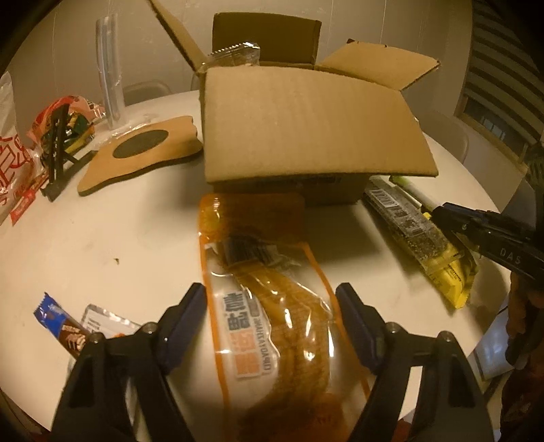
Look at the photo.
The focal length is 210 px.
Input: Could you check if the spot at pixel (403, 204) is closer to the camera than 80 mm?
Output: No
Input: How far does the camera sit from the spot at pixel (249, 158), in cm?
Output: Depth: 7.5 cm.
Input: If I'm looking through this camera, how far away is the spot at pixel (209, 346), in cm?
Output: The depth is 10.2 cm.
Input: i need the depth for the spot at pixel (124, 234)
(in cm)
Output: The camera is 14.9 cm from the spot at pixel (124, 234).
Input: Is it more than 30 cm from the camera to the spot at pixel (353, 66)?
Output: No
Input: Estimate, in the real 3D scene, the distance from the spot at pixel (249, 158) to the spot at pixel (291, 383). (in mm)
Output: Around 106 mm, point to point.
